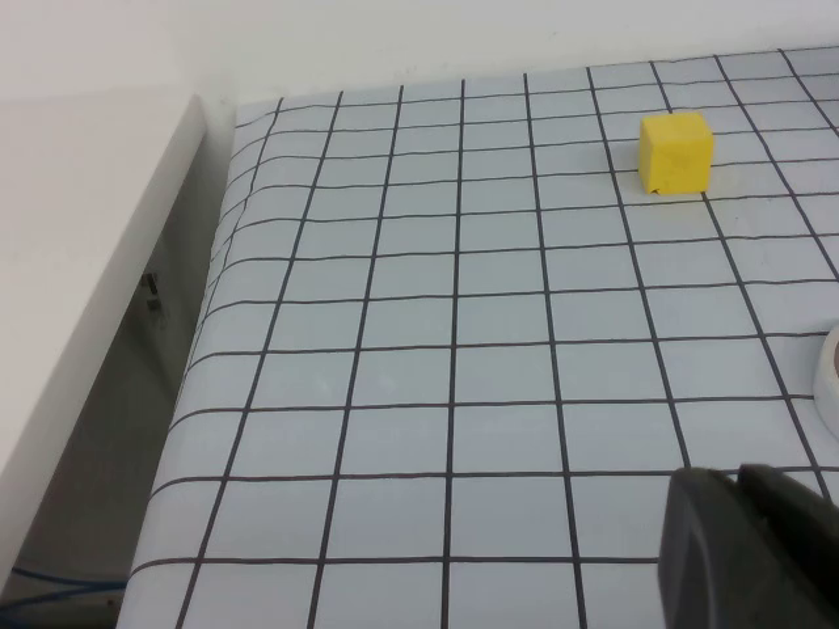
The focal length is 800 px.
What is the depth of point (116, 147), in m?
0.581
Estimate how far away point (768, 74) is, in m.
0.600
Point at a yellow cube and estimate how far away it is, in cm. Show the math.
Location: (675, 151)
Edge pixels: (676, 113), (676, 193)
Span in the image = 193 − 113 = 80 px
True span ≈ 4.7 cm
Distance from the camera = focal length × true span ÷ span in the image = 800 × 4.7 ÷ 80 = 47.0 cm
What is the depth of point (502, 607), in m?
0.284
